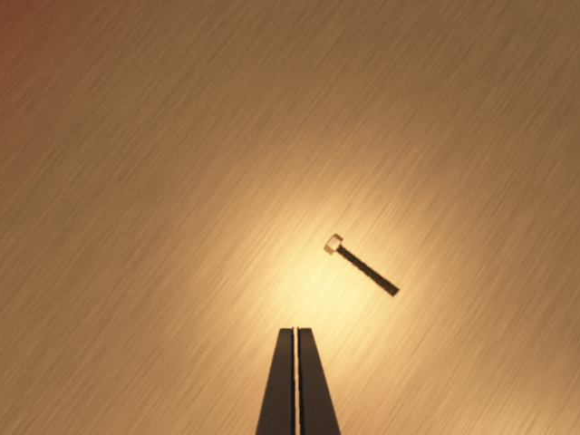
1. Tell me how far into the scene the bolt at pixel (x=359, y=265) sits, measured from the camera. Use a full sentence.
The bolt at pixel (x=359, y=265) lies at roughly 8.5 inches from the camera.
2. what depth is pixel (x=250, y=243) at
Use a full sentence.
Measured from the camera, pixel (x=250, y=243) is 8.9 inches away.
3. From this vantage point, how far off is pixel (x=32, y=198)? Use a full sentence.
The depth of pixel (x=32, y=198) is 9.4 inches.
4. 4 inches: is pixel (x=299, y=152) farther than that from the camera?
yes
